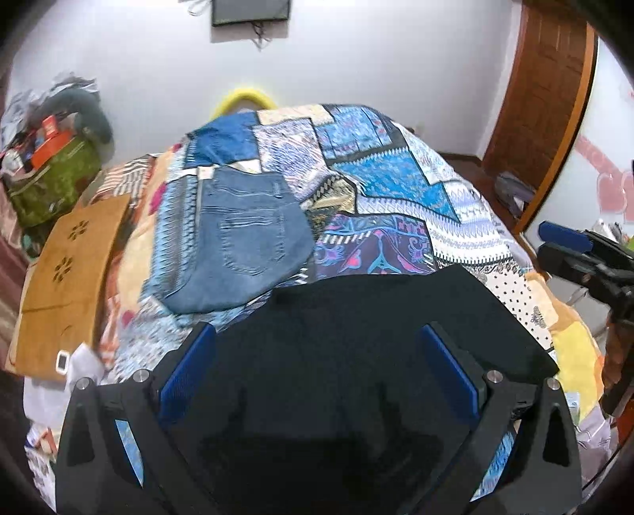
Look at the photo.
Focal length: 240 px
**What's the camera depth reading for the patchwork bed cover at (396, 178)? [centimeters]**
46.3 centimeters

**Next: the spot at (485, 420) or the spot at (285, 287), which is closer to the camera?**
the spot at (485, 420)

